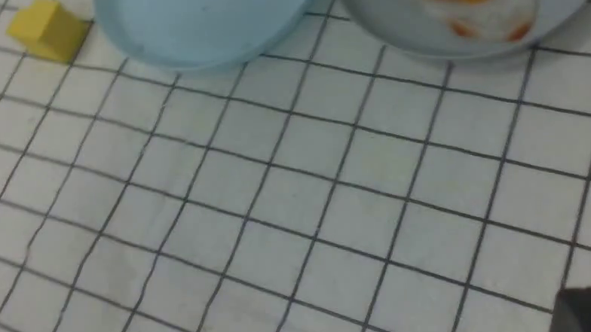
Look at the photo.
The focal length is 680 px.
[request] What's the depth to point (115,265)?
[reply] About 18.0 in.
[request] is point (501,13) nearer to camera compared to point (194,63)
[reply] Yes.
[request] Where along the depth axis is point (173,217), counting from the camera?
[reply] Looks like 18.1 in.
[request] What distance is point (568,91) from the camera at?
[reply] The camera is 16.1 in from point (568,91).
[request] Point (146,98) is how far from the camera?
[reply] It's roughly 20.1 in from the lens.
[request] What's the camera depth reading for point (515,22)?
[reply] Its depth is about 17.0 in.
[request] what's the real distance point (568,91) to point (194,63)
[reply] The distance is about 10.2 in.
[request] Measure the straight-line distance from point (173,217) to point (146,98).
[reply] About 4.0 in apart.
